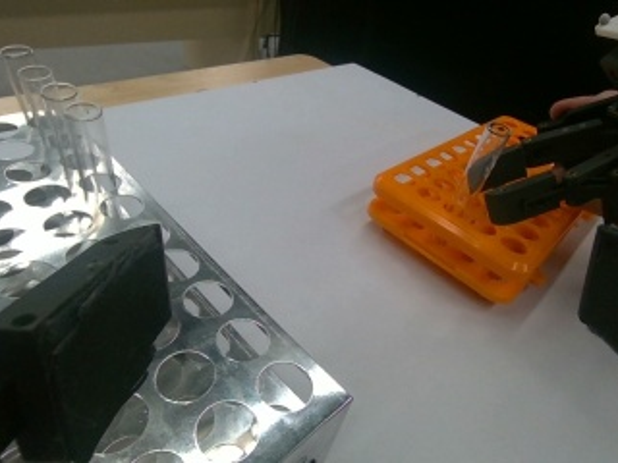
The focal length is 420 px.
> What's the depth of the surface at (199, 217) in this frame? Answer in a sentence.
The camera sees the surface at (199, 217) at a depth of 0.316 m.
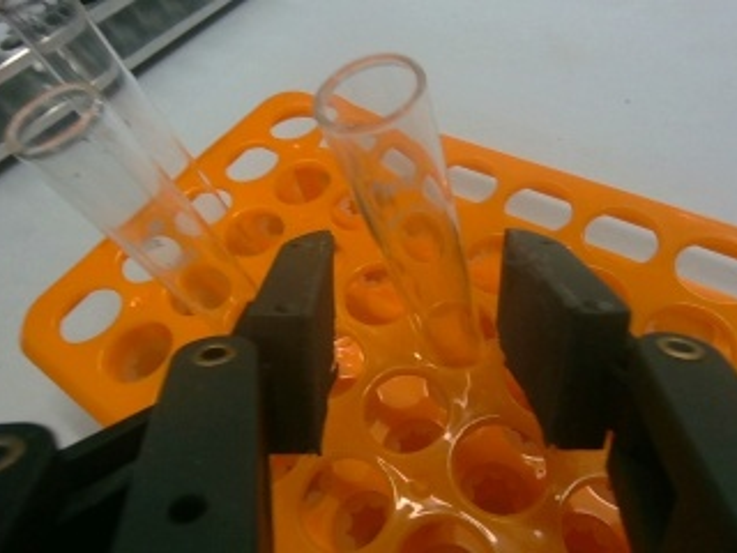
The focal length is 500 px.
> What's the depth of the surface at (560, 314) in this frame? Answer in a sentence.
The camera sees the surface at (560, 314) at a depth of 0.073 m.
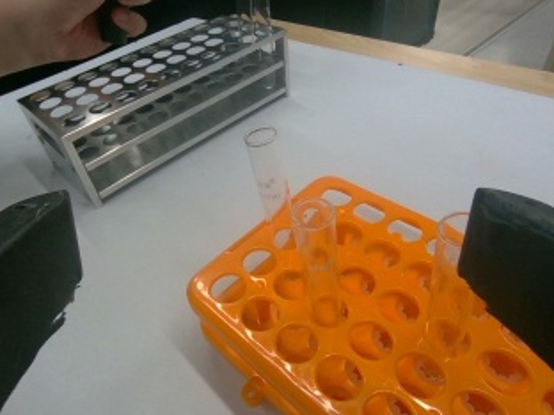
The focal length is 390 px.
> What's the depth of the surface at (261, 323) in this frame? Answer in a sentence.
The camera sees the surface at (261, 323) at a depth of 0.187 m.
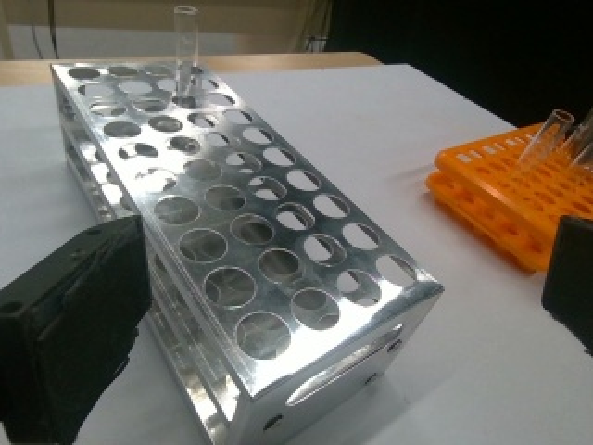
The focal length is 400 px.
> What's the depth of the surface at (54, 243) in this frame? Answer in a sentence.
The camera sees the surface at (54, 243) at a depth of 0.239 m.
